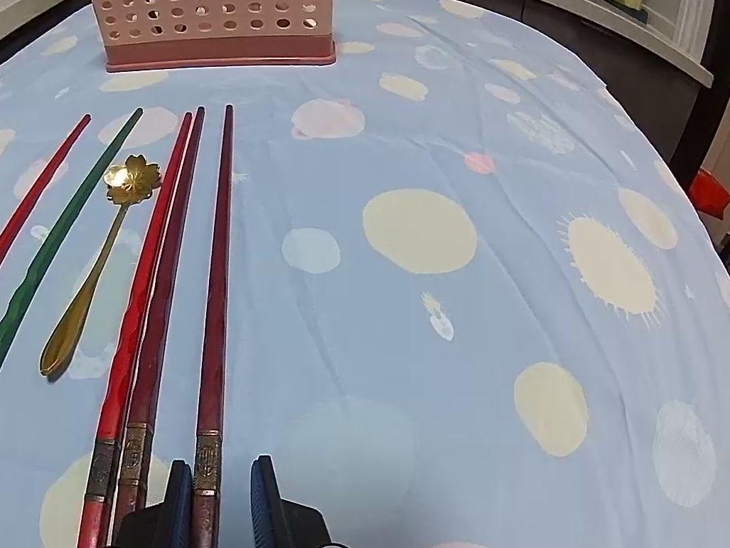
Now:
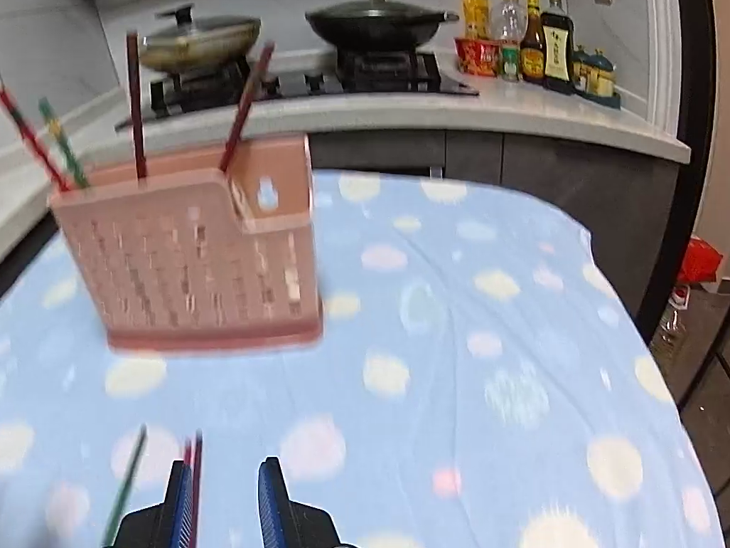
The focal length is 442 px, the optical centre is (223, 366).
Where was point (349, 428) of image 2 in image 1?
[368, 110]
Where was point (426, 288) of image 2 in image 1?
[442, 51]
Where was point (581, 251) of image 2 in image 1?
[597, 83]
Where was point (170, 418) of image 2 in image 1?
[170, 100]
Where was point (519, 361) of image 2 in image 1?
[540, 114]
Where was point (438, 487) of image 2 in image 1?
[470, 163]
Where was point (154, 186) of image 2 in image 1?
out of view
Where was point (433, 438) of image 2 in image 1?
[458, 132]
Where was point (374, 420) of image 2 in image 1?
[394, 110]
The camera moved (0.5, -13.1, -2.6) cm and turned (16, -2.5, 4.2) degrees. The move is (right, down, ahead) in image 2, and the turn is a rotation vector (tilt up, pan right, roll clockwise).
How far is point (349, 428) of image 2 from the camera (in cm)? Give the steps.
Match in image 1: (368, 110)
Lens distortion: too large to triangulate
Depth by eye: about 27.5 cm
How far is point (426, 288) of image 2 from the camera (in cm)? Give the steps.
Match in image 1: (442, 51)
Lens distortion: too large to triangulate
Depth by eye: about 35.6 cm
